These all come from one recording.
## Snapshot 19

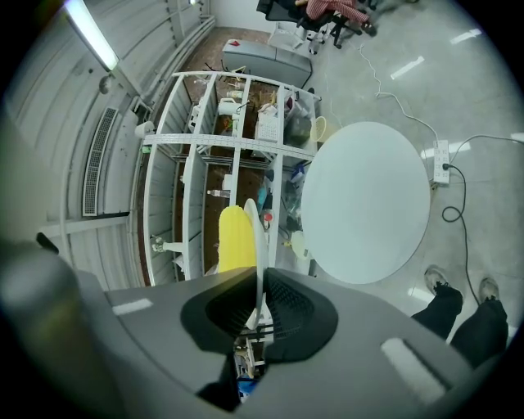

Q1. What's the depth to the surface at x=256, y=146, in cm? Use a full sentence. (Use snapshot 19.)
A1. In camera coordinates, the surface at x=256, y=146 has a depth of 112.7 centimeters.

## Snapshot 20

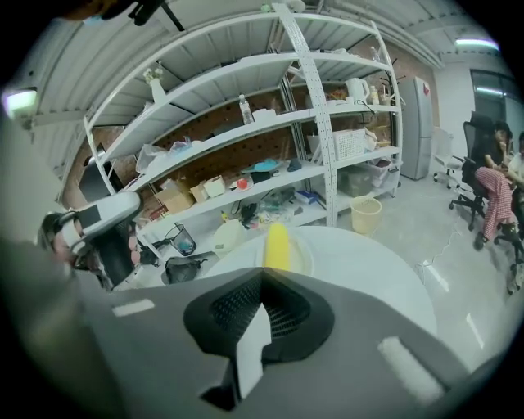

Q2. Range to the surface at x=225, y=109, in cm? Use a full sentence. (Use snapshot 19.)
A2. The estimated depth of the surface at x=225, y=109 from the camera is 115.4 centimeters.

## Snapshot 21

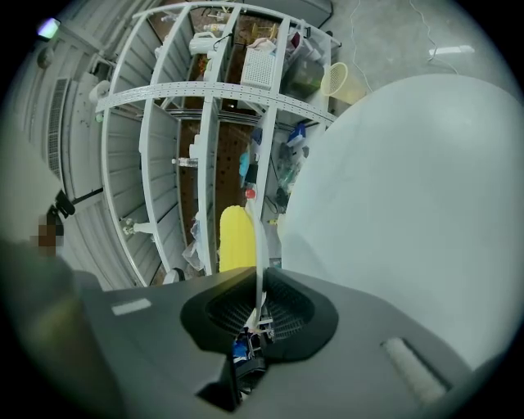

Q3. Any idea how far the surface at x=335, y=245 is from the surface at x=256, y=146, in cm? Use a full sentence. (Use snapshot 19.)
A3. The estimated distance from the surface at x=256, y=146 to the surface at x=335, y=245 is 108.8 centimeters.

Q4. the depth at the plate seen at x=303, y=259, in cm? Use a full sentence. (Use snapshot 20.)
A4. The photo places the plate seen at x=303, y=259 at a depth of 25.9 centimeters.

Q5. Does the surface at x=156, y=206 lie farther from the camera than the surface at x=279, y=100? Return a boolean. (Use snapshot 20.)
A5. true

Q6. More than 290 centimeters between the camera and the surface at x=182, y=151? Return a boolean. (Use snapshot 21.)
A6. false

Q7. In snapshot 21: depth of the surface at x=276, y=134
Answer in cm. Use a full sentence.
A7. The camera sees the surface at x=276, y=134 at a depth of 129.1 centimeters.

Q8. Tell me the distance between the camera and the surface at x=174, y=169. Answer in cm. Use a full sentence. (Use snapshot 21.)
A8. The photo places the surface at x=174, y=169 at a depth of 116.2 centimeters.

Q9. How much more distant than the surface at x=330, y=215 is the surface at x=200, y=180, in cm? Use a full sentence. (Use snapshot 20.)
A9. The surface at x=200, y=180 is farther from the camera than the surface at x=330, y=215 by 37.7 centimeters.

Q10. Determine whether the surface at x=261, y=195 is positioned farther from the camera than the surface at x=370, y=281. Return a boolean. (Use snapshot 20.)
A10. true

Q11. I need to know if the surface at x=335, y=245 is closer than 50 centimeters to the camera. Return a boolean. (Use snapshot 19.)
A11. true

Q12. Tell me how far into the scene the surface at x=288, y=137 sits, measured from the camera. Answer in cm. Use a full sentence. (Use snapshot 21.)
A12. The camera's distance to the surface at x=288, y=137 comes out to 131.1 centimeters.

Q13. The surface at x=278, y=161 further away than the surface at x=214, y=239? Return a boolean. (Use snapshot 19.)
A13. false

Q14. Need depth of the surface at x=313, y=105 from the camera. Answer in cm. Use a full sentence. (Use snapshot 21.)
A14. The camera is separated from the surface at x=313, y=105 by 84.9 centimeters.

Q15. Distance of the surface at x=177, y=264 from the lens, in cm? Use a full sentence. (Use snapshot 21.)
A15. In camera coordinates, the surface at x=177, y=264 has a depth of 121.3 centimeters.

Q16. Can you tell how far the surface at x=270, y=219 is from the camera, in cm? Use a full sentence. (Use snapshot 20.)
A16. Judging by eye, the surface at x=270, y=219 is 117.0 centimeters from the camera.

